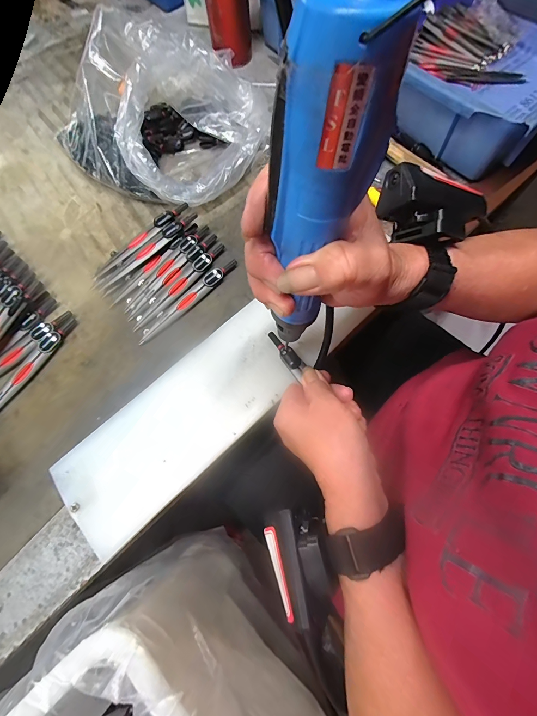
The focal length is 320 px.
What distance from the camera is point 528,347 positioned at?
8.18 inches

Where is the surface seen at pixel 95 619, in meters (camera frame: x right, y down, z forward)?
(-0.096, 0.145, 0.180)

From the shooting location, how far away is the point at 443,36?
1.498 ft

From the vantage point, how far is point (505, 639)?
13.5 centimetres

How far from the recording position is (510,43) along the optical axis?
1.516ft

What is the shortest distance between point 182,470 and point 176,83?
0.45 meters

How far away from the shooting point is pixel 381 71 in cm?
8.7

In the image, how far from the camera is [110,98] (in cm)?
35.2

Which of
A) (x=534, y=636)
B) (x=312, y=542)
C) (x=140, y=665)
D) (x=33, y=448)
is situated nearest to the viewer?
(x=534, y=636)

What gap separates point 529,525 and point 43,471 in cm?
34.5

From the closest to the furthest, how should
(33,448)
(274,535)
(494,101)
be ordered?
(274,535)
(33,448)
(494,101)

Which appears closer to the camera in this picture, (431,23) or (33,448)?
(33,448)

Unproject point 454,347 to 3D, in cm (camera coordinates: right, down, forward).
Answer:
(24.1, -1.4, 41.8)

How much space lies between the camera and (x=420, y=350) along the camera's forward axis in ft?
1.35

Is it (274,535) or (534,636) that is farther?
(274,535)

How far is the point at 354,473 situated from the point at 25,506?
27.7 centimetres

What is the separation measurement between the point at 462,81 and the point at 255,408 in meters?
0.55

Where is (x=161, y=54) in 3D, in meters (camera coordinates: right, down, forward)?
(-0.120, -0.341, 0.348)

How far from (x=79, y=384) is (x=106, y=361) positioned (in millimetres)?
32

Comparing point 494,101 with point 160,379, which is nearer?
point 160,379

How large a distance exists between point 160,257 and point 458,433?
1.058 ft

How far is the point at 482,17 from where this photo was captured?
45.3 cm

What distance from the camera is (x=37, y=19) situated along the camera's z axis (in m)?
0.53
